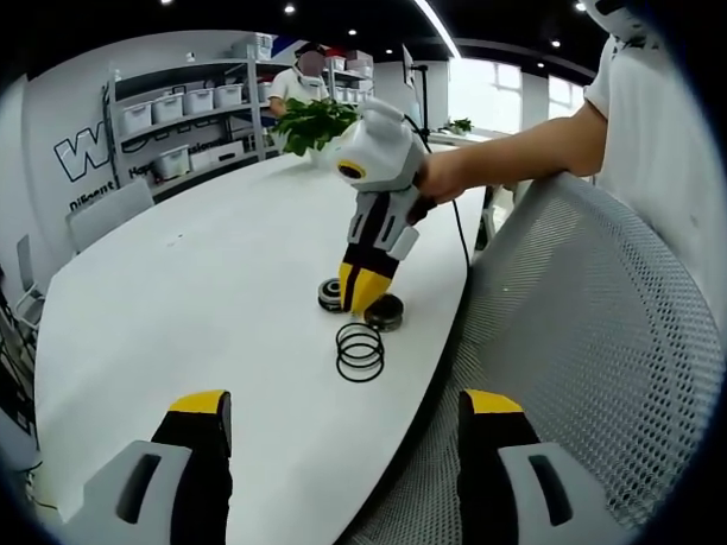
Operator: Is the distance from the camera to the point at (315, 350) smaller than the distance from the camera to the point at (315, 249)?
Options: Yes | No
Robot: Yes
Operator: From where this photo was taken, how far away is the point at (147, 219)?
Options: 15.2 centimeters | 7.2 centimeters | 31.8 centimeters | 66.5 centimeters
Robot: 66.5 centimeters
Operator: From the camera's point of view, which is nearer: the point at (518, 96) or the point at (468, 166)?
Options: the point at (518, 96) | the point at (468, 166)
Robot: the point at (468, 166)
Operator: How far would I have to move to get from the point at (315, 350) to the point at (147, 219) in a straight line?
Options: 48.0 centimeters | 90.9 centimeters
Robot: 90.9 centimeters
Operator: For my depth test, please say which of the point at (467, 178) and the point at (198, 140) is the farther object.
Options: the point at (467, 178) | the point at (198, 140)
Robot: the point at (198, 140)
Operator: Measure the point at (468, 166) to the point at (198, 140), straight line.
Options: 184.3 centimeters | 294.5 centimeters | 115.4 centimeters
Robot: 294.5 centimeters
